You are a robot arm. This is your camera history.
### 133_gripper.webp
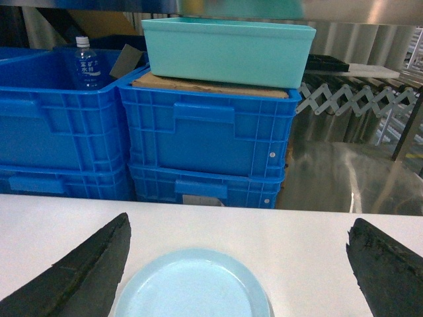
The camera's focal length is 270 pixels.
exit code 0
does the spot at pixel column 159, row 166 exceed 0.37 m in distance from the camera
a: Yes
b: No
a
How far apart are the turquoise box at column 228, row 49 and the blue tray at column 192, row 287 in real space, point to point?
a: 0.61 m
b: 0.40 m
b
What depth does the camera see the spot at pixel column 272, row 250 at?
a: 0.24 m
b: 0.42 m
b
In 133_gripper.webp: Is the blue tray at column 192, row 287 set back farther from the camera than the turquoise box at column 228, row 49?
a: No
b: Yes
a
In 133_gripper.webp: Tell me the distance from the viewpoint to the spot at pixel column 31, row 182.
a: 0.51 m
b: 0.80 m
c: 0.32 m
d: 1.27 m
a
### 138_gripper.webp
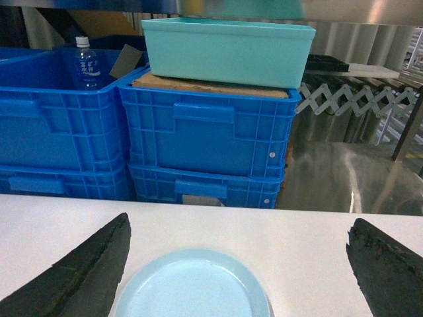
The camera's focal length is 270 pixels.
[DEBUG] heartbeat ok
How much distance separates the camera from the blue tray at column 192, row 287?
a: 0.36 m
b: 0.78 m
a
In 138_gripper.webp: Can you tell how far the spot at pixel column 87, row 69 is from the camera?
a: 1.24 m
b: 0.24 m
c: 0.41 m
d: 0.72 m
d
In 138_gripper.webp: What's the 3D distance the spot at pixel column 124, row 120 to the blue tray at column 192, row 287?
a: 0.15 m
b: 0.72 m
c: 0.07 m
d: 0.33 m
d
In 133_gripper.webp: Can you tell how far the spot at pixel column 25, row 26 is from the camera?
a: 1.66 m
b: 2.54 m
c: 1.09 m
c
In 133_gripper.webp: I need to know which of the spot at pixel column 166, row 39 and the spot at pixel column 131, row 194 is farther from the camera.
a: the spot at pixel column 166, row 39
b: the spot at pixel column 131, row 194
b
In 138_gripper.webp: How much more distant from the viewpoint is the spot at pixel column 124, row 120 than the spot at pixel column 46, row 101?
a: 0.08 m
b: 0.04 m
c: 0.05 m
a
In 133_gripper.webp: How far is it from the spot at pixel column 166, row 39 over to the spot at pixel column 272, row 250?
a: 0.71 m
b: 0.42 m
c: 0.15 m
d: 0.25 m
b
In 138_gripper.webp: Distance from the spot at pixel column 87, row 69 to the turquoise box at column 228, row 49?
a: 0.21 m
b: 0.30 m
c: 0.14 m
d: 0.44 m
d
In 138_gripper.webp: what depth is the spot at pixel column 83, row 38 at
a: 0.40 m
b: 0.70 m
b
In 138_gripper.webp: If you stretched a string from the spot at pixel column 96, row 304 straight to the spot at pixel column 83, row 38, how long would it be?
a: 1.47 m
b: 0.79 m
b
